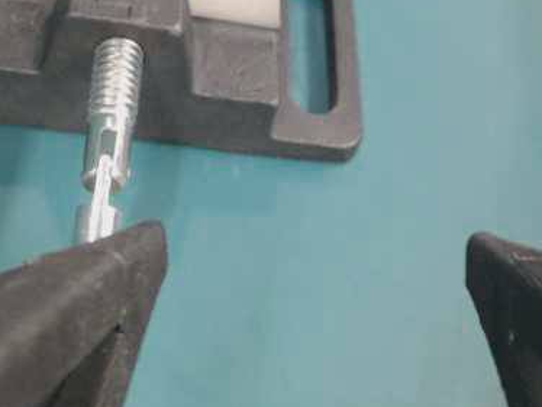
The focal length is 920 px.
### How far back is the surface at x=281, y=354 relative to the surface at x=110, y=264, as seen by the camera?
Around 5.6 inches deeper.

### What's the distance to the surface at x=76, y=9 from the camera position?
That's 10.1 inches.

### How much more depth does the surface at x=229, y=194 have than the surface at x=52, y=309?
by 7.5 inches

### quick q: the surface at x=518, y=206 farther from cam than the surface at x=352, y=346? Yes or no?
Yes

